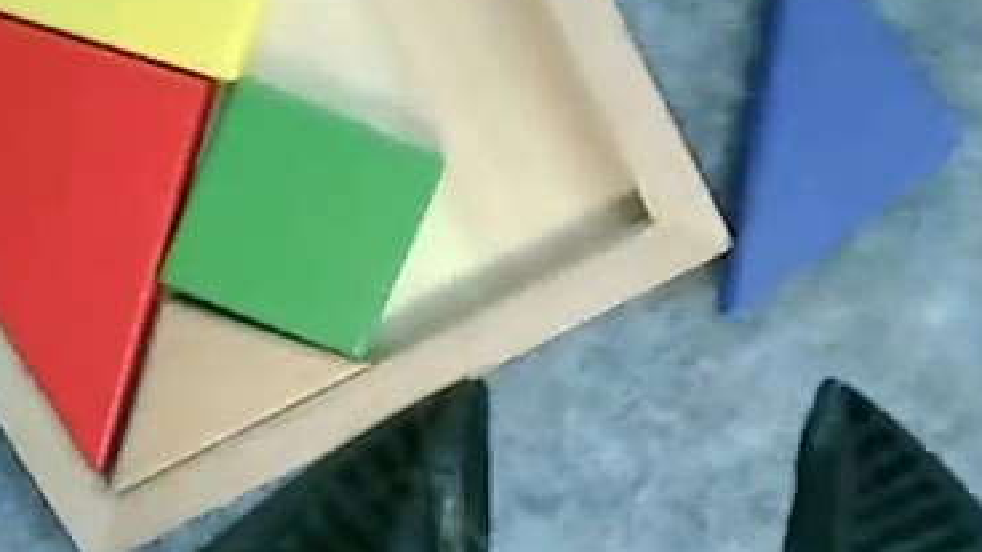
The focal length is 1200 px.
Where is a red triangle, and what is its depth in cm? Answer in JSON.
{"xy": [46, 148], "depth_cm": 18.8}
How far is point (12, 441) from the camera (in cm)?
19.7
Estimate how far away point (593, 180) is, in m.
0.200
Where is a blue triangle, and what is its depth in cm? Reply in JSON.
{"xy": [847, 126], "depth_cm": 19.4}
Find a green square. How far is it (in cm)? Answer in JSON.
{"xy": [308, 201], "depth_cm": 19.1}
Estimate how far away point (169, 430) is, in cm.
19.8
